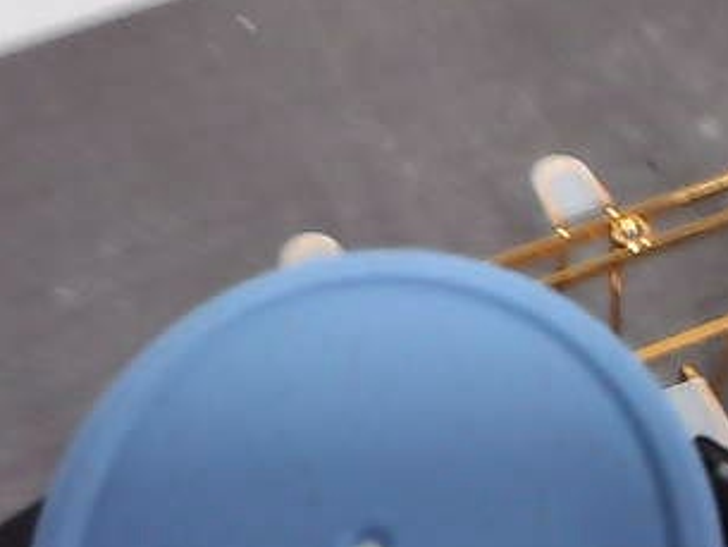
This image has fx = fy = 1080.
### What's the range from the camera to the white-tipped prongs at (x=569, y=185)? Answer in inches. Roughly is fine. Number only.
13

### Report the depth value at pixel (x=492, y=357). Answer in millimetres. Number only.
96

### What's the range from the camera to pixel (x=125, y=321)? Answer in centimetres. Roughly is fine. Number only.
53

